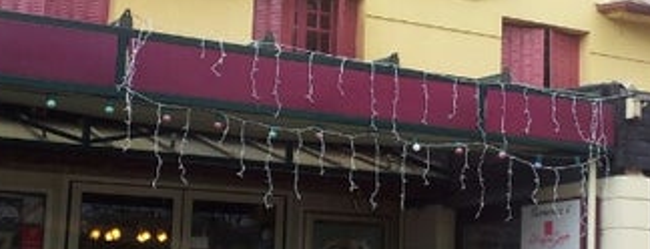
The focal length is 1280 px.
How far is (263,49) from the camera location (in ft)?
31.7

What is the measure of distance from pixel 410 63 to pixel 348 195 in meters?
1.92

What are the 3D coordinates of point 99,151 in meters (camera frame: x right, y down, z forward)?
(-2.11, 0.26, 12.30)

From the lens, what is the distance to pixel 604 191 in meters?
10.9

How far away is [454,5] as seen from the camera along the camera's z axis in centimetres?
1520

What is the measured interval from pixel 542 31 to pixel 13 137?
22.7 ft

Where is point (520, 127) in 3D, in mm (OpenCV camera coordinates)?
(1632, 24, 10628)

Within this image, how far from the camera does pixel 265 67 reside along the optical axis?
967 centimetres

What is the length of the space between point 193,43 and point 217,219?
436 cm

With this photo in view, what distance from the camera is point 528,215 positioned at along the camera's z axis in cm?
1177

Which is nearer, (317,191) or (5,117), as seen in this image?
(5,117)

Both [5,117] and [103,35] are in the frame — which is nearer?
[103,35]

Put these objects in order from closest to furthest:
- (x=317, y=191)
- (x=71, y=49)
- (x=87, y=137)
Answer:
(x=71, y=49)
(x=87, y=137)
(x=317, y=191)

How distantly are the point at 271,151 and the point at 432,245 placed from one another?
216 cm

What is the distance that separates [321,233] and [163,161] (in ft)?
6.81

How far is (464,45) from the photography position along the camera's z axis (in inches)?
598

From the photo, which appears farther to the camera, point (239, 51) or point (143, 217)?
point (143, 217)

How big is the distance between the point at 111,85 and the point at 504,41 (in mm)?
7558

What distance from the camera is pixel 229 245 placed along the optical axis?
44.2ft

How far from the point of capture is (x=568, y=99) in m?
10.9

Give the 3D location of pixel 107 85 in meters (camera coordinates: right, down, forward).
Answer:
(-1.51, -0.27, 9.11)

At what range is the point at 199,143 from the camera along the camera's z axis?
12.1 m

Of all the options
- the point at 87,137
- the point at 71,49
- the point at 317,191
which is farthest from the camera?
the point at 317,191
